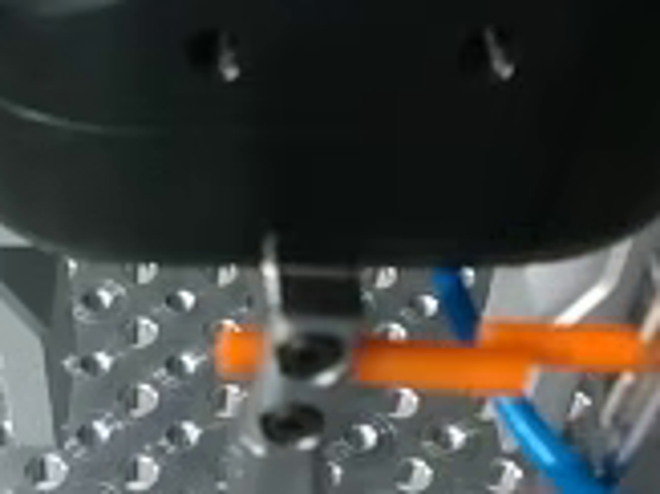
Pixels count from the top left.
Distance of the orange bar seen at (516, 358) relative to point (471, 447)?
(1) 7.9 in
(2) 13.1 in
1

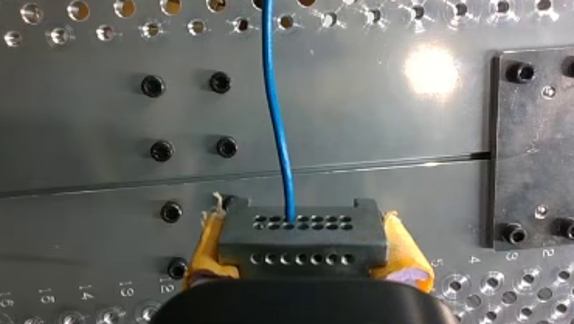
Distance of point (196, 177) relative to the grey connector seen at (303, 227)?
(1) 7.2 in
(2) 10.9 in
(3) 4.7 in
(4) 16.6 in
3

